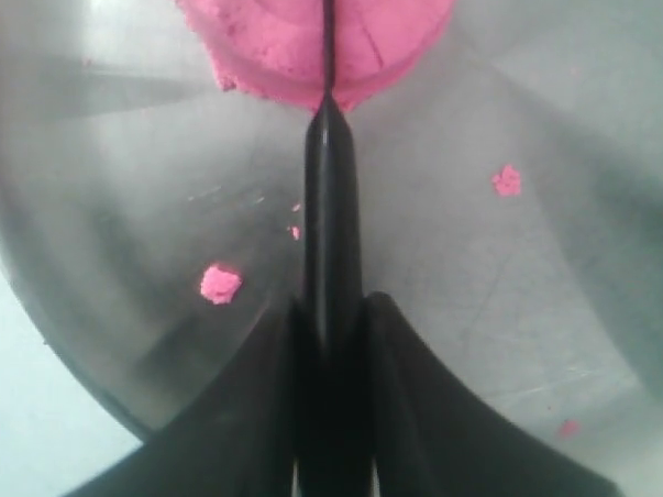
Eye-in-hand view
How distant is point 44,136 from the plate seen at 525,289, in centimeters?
My estimate is 13.3 centimeters.
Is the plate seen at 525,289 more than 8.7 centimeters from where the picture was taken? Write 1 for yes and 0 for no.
1
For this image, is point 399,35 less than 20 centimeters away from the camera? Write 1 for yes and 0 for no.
1
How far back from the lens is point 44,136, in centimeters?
I'd estimate 13.2 centimeters.
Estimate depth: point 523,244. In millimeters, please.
Its depth is about 154 millimeters.
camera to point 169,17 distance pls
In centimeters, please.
Close to 13.6 centimeters.
